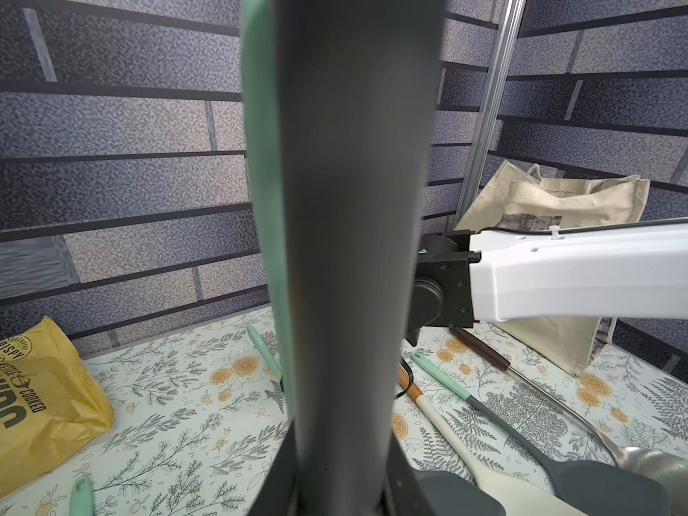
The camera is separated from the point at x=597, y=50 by 58 centimeters.
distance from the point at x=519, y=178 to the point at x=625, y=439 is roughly 40 centimeters
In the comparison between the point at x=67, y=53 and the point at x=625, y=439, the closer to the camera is the point at x=67, y=53.
